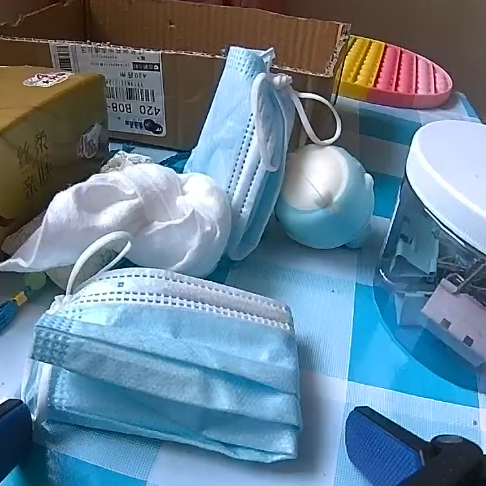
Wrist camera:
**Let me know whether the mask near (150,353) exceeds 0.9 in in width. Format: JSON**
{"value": true}

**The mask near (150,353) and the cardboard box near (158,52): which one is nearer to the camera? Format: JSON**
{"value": "mask"}

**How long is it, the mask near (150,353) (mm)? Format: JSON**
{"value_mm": 82}

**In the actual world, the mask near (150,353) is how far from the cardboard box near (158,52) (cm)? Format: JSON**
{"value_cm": 17.9}

